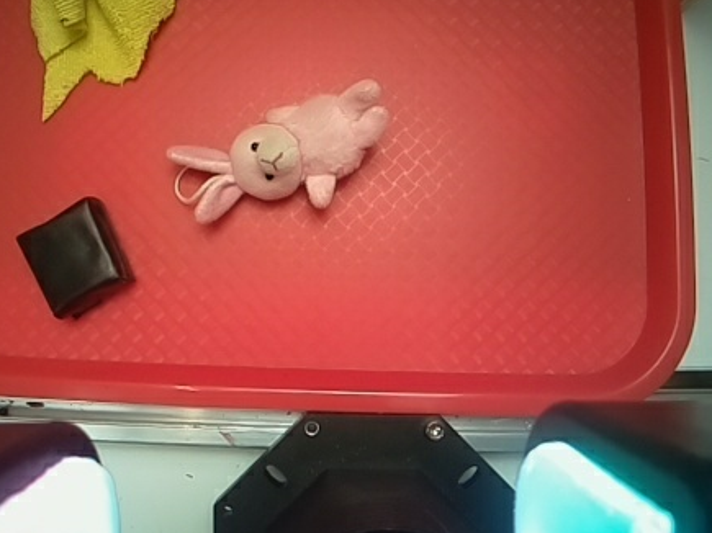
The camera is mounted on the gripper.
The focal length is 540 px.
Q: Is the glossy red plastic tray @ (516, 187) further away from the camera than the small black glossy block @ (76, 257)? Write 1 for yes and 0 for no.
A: 1
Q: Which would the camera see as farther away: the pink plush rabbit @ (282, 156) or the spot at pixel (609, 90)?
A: spot at pixel (609, 90)
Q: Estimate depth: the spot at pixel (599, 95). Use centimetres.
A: 30.4
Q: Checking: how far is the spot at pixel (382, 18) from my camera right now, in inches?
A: 11.6
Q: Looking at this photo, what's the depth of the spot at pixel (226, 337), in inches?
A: 10.8
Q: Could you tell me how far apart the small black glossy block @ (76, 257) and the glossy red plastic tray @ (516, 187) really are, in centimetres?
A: 22.8
